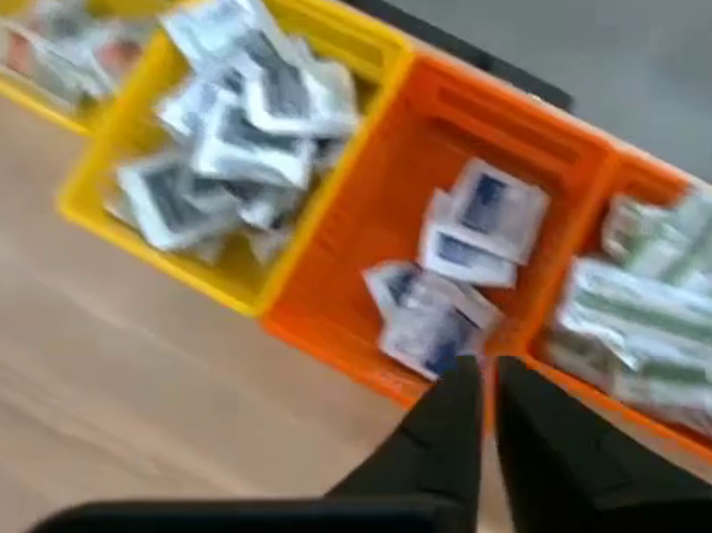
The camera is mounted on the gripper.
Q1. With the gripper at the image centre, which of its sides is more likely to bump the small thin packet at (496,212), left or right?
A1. Right

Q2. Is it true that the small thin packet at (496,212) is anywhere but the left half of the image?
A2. Yes

